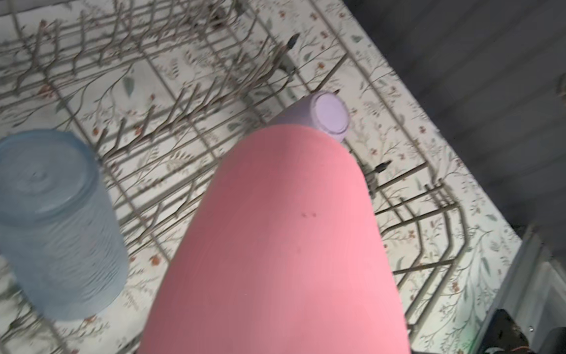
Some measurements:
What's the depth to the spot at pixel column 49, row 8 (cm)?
40.8 centimetres
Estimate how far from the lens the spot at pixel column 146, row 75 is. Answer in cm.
43.6 centimetres
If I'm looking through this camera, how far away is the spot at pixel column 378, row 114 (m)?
0.615 metres
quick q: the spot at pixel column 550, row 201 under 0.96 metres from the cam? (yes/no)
yes
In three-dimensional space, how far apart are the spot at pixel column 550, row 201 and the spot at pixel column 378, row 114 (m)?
0.361 metres
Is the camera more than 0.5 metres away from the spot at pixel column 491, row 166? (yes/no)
yes
